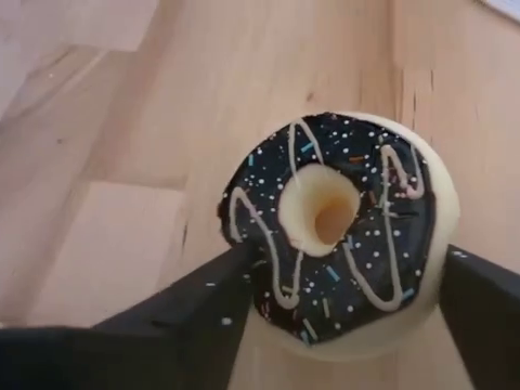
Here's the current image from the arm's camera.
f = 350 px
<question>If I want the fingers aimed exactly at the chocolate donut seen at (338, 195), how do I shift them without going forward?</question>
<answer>Left: 0 cm, then up: 2 cm.</answer>
